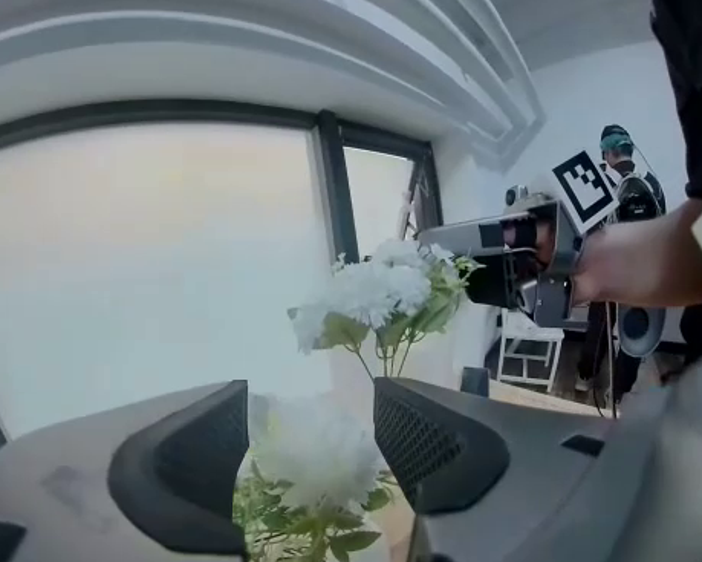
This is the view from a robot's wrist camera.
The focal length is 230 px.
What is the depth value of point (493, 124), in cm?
158.7 cm
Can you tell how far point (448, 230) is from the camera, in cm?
20.2 cm
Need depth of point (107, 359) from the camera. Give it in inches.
19.5 in
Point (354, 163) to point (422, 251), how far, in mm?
1171 mm
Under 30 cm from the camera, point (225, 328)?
no
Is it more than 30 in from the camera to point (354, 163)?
yes
